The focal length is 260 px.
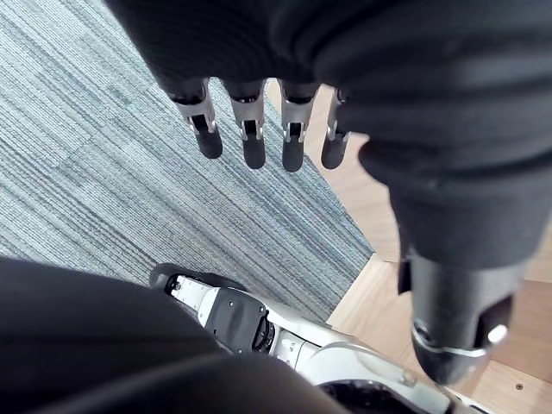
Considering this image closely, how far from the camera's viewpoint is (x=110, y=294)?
55 mm

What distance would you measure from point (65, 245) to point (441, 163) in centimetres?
56.4

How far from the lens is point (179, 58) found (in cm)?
5.8

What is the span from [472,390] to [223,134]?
776 mm

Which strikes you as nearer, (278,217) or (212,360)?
(212,360)

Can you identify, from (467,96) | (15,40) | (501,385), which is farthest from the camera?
(501,385)

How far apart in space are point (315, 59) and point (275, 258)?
20.65 inches

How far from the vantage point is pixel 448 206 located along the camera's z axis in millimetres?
53

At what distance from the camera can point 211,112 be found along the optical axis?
0.454 feet

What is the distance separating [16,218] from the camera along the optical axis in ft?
1.387

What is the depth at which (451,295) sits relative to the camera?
0.217 feet

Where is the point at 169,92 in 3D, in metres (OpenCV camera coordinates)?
(-0.046, -0.049, 0.105)

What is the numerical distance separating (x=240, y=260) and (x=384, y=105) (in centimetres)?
50.9

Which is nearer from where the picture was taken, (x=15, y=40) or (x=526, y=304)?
(x=526, y=304)

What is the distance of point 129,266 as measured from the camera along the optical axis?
472 millimetres

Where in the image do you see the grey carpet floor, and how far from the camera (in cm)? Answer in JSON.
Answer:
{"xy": [86, 172], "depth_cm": 46.0}

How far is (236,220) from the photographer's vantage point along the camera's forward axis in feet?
1.757

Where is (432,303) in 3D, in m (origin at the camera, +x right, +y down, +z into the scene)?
(0.040, 0.024, 0.071)
